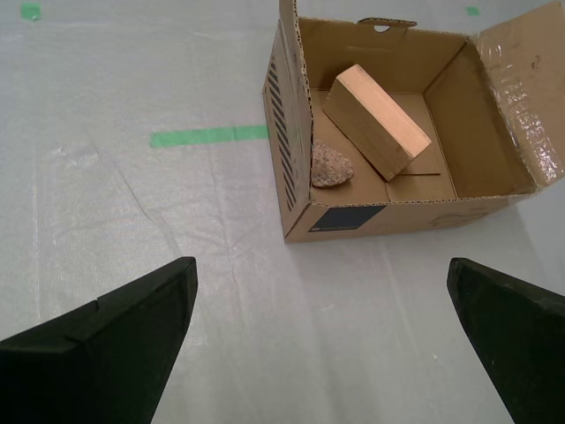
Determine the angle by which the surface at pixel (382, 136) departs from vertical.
~1 deg.
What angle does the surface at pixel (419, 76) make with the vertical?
~1 deg.
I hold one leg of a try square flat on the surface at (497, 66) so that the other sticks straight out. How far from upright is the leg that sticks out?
~56 deg.
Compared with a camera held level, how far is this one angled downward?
~66 deg.
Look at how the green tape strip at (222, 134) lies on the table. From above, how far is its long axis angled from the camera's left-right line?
~13 deg.
